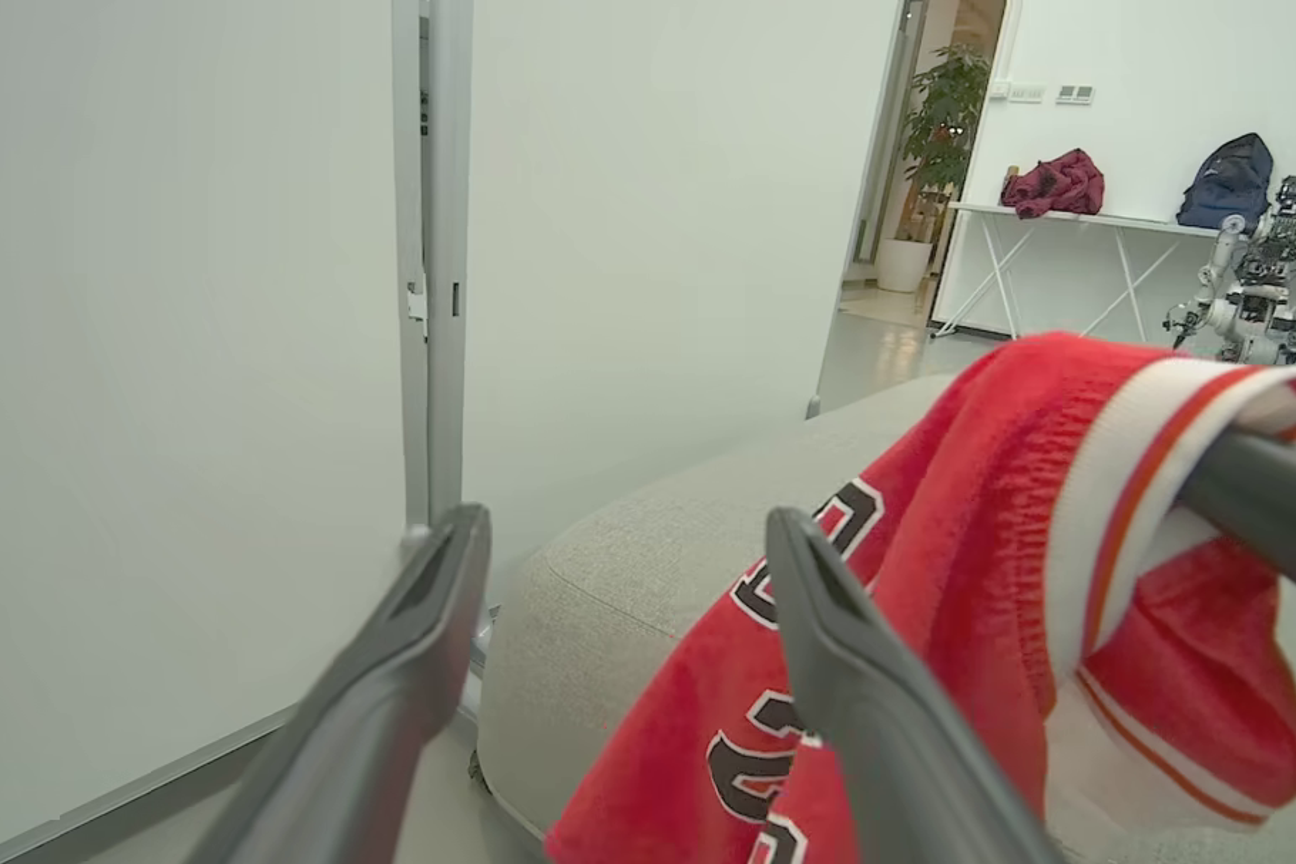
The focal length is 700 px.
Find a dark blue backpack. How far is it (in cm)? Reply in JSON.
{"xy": [1231, 182], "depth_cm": 288.3}
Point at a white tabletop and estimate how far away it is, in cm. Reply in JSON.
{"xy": [1125, 222], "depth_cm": 312.6}
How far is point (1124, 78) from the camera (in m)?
3.06
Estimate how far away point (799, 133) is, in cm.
113.4
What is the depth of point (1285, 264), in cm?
232.1
